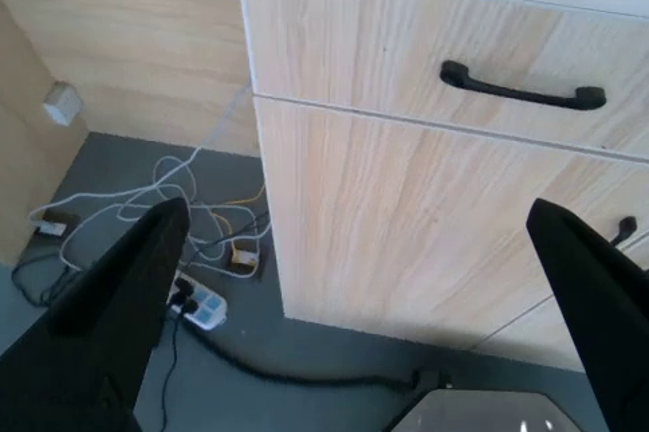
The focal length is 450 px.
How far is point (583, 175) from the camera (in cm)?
43.0
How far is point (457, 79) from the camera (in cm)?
34.1
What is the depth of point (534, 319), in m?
0.775
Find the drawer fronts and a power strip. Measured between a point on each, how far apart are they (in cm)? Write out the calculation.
Drawer fronts: at (439, 209), depth ≈ 52.1 cm
Power strip: at (199, 302), depth ≈ 101.8 cm
Offset in the image plane ≈ 46.8 cm
Depth offset = 101.8 - 52.1 = 49.7 cm
Straight-line distance = √(offset in the image plane² + depth offset²) = √(46.8² + 49.7²) = 68.3 cm
